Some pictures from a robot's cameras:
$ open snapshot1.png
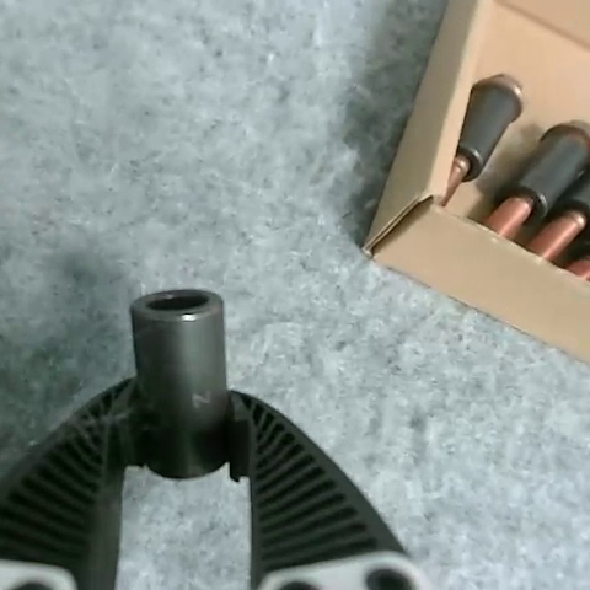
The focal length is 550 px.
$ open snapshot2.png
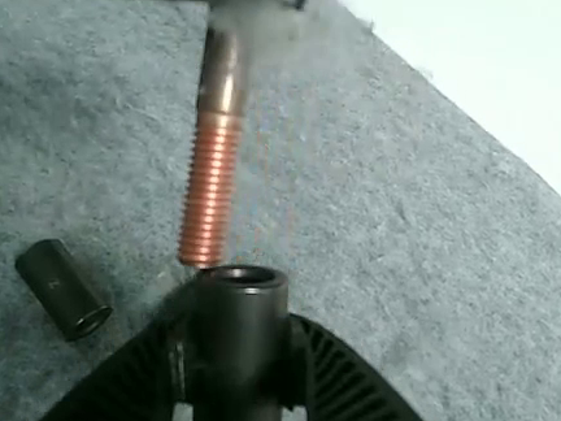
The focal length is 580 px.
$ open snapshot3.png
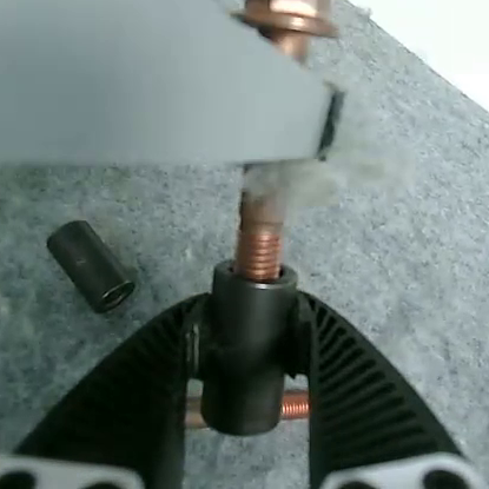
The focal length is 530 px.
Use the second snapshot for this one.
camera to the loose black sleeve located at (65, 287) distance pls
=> 0.201 meters
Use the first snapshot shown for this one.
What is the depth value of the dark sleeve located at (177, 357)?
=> 0.102 meters
